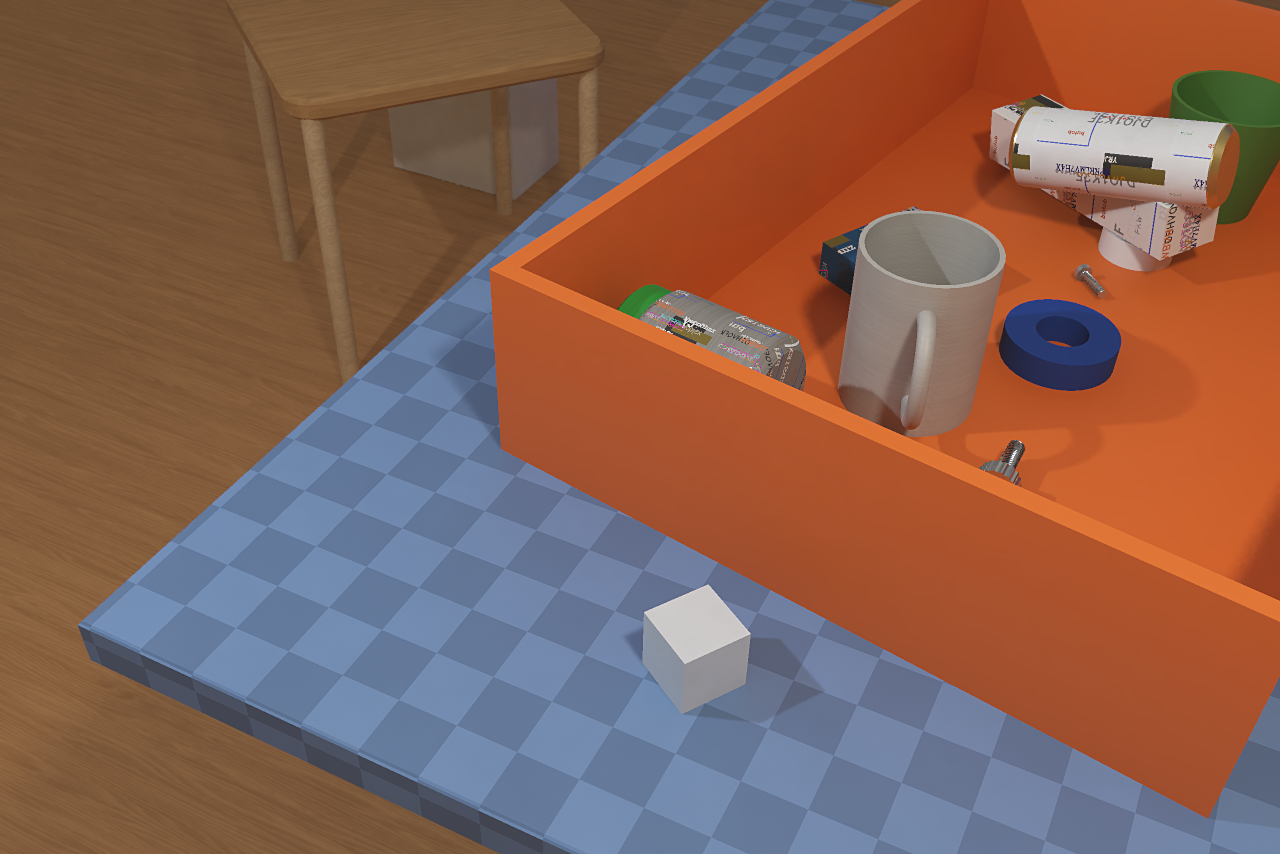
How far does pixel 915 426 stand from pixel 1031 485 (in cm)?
7.5

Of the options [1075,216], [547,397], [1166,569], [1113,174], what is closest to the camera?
[1166,569]

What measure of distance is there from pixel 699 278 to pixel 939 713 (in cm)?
33.8

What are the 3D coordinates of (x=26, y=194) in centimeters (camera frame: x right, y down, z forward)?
(-108.9, -41.3, 234.9)

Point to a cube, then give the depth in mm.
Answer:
(695, 648), 591 mm

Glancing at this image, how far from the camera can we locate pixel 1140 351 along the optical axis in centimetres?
82.5

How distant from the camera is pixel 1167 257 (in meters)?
0.863

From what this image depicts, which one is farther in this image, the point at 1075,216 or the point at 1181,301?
the point at 1075,216

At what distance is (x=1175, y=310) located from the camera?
0.860m

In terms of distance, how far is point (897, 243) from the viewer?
76.1 centimetres

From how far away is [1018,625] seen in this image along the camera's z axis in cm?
57.7

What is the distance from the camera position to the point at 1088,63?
1039 mm

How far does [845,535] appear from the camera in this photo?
613 mm

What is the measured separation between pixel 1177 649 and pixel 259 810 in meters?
1.101

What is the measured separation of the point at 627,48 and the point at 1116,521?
235.0cm

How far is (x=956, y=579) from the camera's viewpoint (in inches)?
23.03

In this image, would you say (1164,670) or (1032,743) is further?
(1032,743)

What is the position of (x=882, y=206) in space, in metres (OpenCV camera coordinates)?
(0.175, -0.159, 0.956)
